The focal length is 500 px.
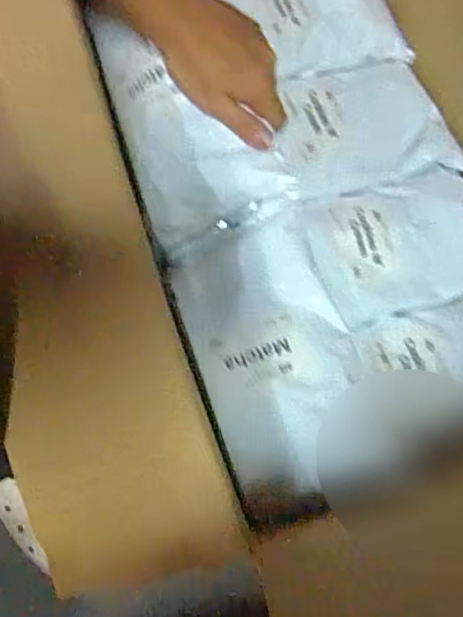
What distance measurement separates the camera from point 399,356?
1.587 feet

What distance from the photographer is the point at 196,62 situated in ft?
1.443

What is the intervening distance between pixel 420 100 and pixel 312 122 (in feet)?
0.425

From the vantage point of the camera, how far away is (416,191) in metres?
0.535

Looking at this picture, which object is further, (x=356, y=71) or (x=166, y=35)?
(x=356, y=71)

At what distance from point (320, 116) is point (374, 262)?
0.529ft

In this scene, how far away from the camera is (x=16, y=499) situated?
19.10 inches

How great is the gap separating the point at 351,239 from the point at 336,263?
2.8 centimetres

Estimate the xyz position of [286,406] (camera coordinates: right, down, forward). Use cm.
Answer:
(4.6, 8.2, 41.7)

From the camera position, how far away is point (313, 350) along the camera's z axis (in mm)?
434

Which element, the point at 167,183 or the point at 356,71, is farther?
the point at 356,71

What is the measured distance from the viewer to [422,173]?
1.773ft

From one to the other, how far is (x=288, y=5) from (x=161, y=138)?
0.218m

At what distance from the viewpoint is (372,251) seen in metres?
0.500

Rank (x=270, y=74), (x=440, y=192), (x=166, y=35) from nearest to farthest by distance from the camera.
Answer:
(x=166, y=35) < (x=270, y=74) < (x=440, y=192)

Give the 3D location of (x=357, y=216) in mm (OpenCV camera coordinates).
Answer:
(123, -89, 511)

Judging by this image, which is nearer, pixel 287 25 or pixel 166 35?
pixel 166 35

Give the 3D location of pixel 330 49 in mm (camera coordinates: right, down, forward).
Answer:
(104, -273, 567)

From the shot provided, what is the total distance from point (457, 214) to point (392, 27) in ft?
0.741

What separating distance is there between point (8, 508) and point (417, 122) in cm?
57.9

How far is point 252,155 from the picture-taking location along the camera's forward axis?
0.471m

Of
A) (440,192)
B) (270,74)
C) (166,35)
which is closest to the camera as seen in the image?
(166,35)

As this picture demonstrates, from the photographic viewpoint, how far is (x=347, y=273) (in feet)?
1.634
